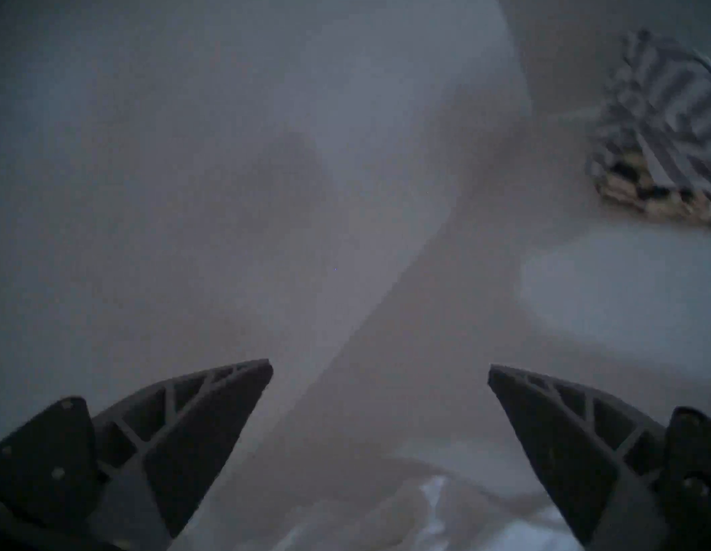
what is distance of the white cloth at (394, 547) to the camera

0.264 m

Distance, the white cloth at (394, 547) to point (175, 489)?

0.292 m

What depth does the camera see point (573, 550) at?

0.184 m

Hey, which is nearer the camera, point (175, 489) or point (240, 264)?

point (175, 489)

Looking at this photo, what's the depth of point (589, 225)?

0.343 m

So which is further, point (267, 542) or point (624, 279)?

point (267, 542)

